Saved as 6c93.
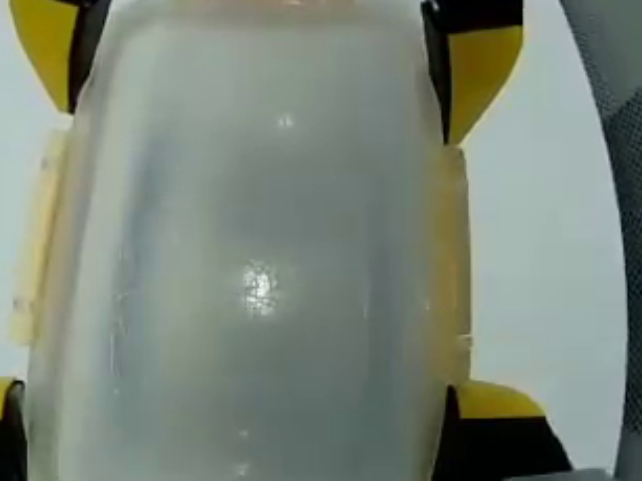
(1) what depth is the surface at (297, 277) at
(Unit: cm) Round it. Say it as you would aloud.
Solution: Fourteen centimetres.
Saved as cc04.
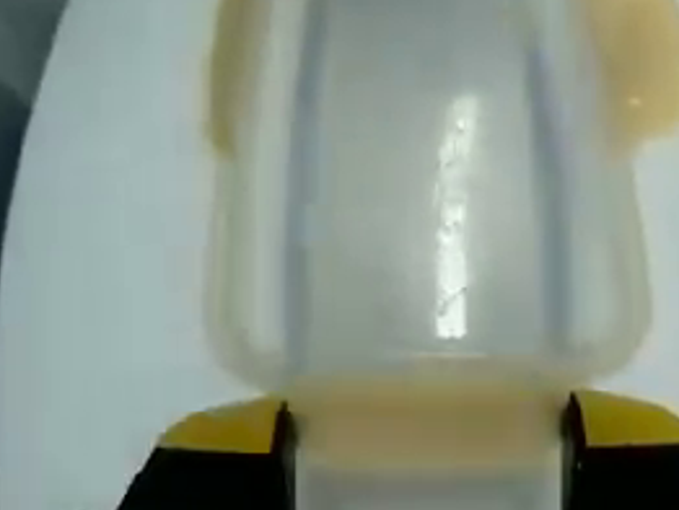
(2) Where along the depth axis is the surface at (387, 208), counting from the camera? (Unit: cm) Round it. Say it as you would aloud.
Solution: Nineteen centimetres.
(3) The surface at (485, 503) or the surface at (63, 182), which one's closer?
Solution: The surface at (485, 503).
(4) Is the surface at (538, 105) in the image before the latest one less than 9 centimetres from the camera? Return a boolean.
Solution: False
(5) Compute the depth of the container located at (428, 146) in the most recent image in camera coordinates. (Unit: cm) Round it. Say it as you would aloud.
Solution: Nineteen centimetres.
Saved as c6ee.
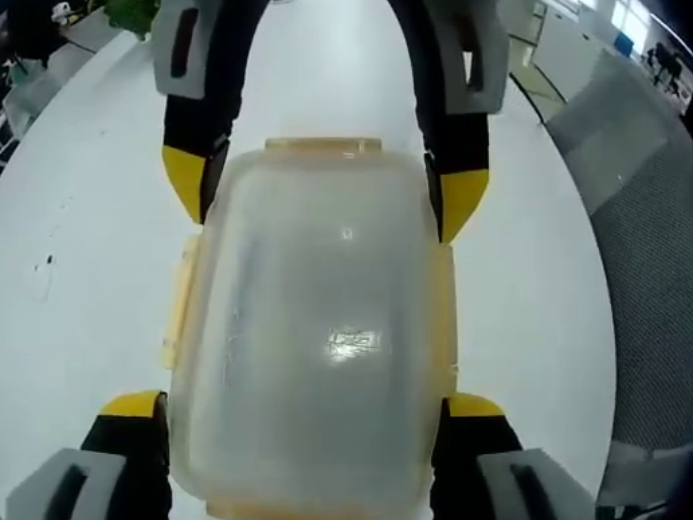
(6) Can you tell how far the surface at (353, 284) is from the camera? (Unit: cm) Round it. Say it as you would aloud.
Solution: Fifteen centimetres.
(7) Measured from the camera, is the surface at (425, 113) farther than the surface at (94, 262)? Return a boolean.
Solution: False
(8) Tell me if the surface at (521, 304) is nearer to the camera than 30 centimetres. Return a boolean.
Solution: True
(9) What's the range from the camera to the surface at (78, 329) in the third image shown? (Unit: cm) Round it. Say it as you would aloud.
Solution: Sixteen centimetres.
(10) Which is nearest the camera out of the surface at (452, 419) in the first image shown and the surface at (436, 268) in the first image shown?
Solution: The surface at (452, 419) in the first image shown.
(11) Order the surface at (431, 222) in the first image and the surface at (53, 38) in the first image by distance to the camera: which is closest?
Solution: The surface at (53, 38) in the first image.
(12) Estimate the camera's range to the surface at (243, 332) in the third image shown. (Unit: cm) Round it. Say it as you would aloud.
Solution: Fourteen centimetres.
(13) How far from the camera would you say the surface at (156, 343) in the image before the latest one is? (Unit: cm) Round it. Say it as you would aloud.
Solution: Twenty-three centimetres.
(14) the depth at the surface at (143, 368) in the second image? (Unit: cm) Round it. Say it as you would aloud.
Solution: Twenty-three centimetres.
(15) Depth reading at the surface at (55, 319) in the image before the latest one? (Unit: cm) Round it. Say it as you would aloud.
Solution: Twenty-four centimetres.
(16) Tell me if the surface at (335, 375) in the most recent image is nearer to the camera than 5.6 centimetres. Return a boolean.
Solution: False
